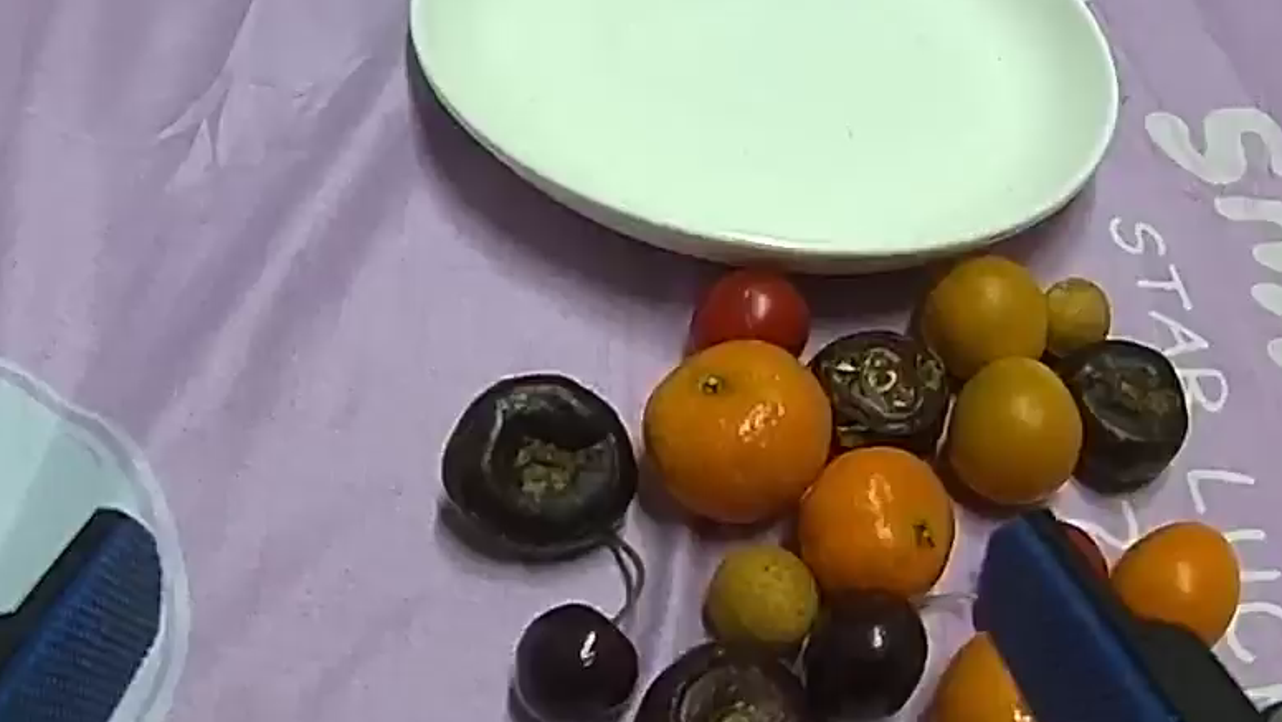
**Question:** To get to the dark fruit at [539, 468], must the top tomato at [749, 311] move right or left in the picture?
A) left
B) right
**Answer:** A)

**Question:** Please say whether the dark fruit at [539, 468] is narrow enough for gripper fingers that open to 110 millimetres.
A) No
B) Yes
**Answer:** B)

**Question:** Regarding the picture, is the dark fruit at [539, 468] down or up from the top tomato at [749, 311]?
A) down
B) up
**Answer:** A)

